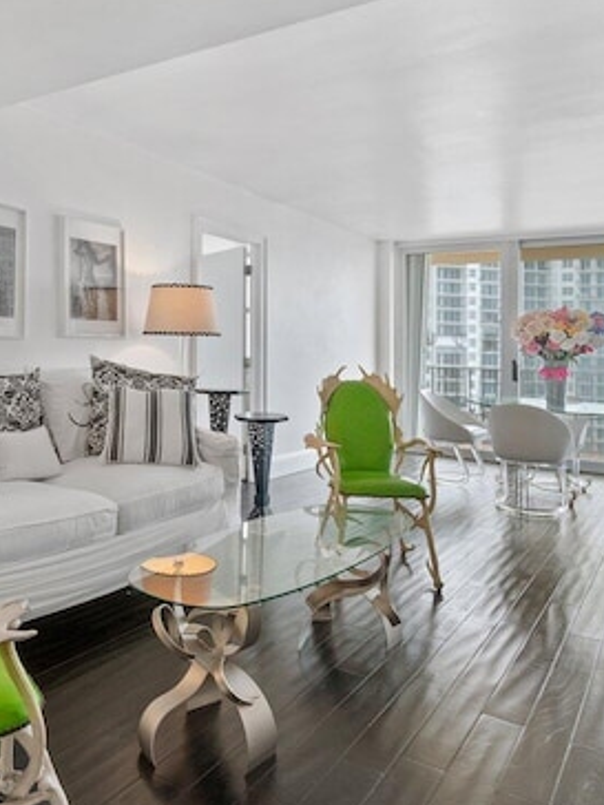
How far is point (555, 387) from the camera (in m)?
5.121
